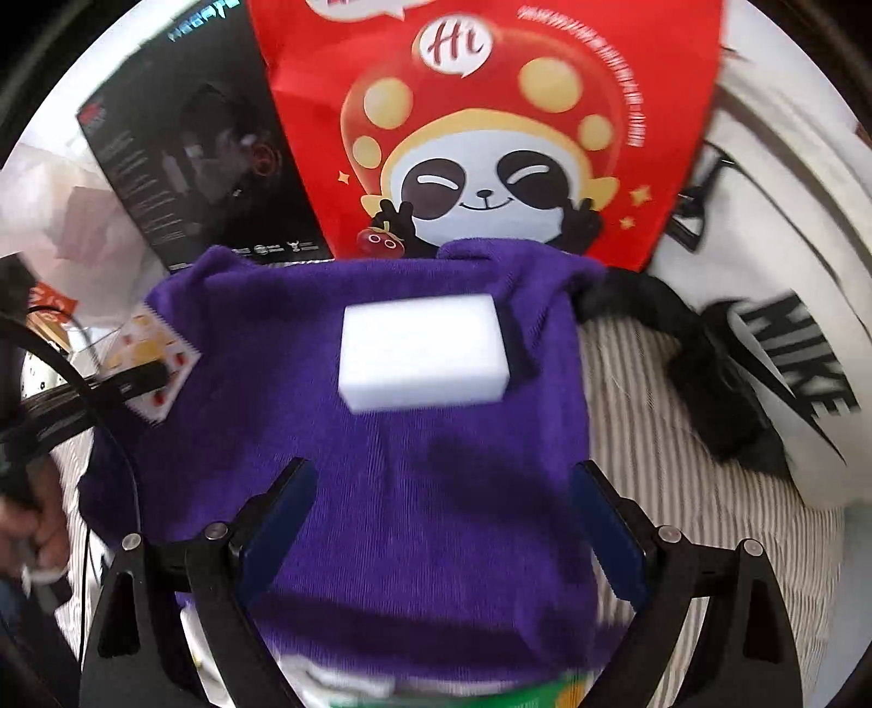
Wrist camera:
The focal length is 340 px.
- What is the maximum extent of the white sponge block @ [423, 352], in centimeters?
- It comes to about 8.1 centimeters.
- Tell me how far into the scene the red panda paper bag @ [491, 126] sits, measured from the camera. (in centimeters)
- It's 13.1 centimeters away.
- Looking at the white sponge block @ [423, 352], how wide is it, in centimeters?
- roughly 5.7 centimeters
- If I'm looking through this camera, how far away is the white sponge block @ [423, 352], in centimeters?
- Close to 16.0 centimeters.
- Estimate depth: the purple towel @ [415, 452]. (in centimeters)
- 16.7 centimeters, roughly.
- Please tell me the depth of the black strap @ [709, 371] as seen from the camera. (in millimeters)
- 149 millimeters, roughly.
